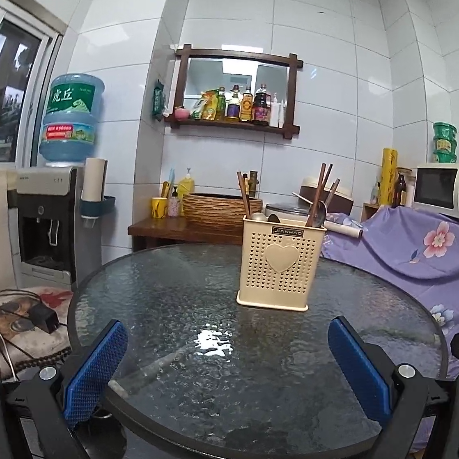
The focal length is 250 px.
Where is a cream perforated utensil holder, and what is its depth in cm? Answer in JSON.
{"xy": [280, 253], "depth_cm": 42.1}
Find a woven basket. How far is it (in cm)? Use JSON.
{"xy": [202, 209], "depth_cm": 107.4}
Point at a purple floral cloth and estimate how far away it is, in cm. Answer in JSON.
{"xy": [437, 272], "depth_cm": 68.1}
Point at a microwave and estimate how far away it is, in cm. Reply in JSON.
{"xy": [434, 189], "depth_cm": 89.1}
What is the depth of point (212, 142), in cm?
139.5
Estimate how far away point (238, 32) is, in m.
1.191
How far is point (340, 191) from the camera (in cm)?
126.3
